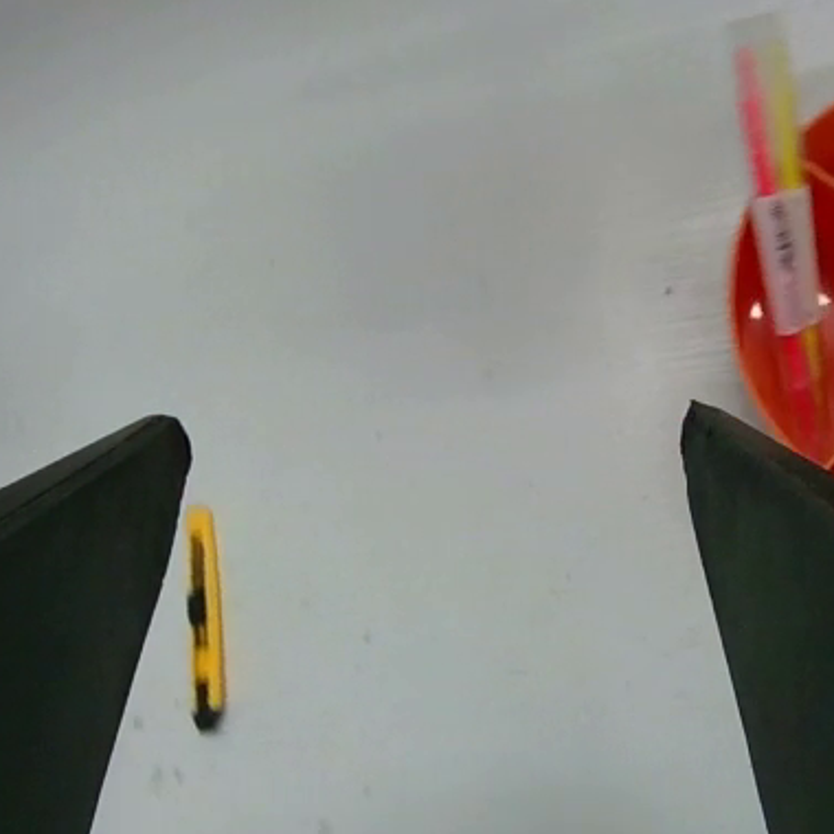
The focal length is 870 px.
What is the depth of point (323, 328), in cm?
42.5
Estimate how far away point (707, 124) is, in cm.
38.4
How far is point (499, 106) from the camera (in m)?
0.419
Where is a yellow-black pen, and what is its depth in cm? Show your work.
Location: (203, 602)
Edges: (198, 505), (211, 728)
Apparent size = √((211 − 198)² + (728 − 505)²) = 223 px
Real size ≈ 10.2 cm
Distance from the camera = focal length × real size ÷ apparent size = 870 × 10.2 ÷ 223 = 39.8 cm
